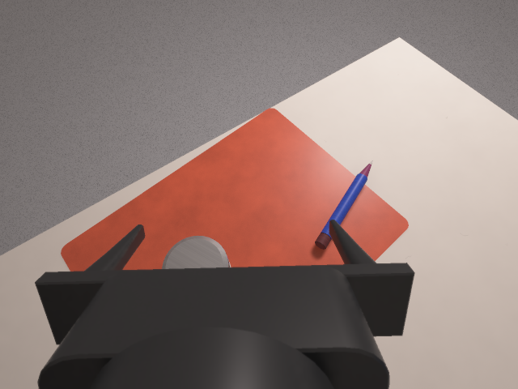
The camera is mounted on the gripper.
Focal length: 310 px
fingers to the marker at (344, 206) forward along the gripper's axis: 0.235 m.
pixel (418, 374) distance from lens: 0.324 m.
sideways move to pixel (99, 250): Left: 0.187 m.
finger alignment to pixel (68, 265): Left: 0.221 m, down: 0.155 m.
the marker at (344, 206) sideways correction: Right: 0.122 m.
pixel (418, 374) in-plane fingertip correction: Right: 0.177 m, down: 0.225 m.
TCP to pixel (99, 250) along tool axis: 0.213 m.
